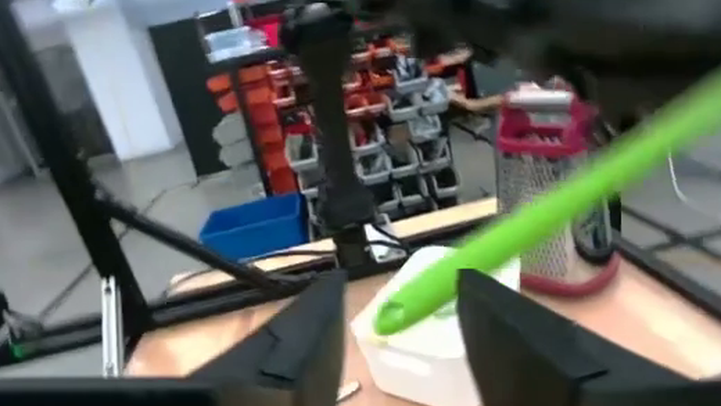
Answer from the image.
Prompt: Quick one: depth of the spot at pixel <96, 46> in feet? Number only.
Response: 15.0

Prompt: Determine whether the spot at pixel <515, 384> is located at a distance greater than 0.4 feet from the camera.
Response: No

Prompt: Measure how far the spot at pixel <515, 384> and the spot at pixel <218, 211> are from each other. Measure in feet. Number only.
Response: 8.4

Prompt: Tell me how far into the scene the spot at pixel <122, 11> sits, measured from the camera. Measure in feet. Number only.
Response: 14.8

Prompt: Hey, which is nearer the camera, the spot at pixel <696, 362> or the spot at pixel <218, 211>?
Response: spot at pixel <696, 362>

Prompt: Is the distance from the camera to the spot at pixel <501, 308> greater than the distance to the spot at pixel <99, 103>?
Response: No

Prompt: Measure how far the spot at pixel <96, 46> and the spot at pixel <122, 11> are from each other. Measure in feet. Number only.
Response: 1.5

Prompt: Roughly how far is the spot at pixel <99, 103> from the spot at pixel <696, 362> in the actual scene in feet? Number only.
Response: 17.9

